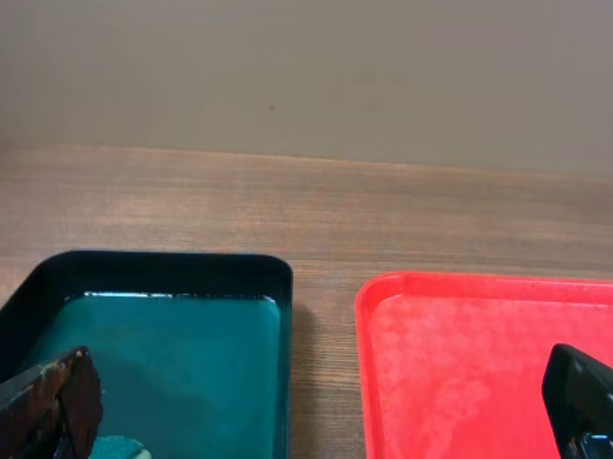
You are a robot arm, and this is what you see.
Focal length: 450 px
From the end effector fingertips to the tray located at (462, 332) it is 0.278 m.
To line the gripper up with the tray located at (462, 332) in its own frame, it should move 0.107 m to the right and 0.163 m down.
